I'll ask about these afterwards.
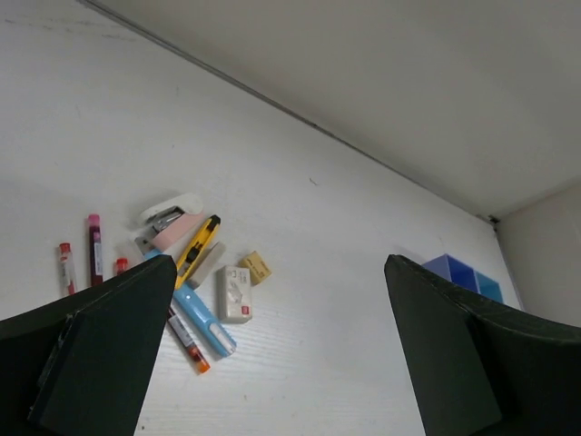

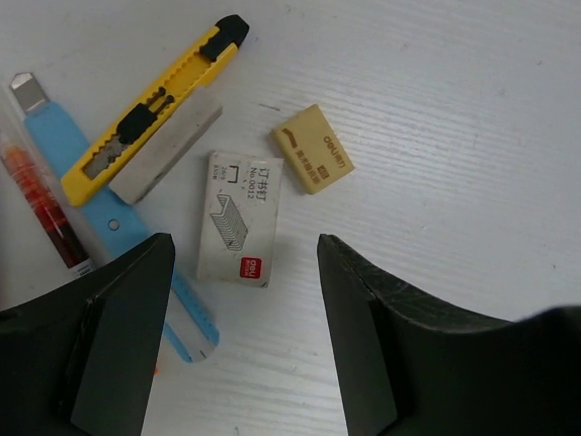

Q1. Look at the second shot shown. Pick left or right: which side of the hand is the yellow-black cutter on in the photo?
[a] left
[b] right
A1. [a]

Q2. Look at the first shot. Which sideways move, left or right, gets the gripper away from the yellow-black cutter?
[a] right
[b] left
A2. [a]

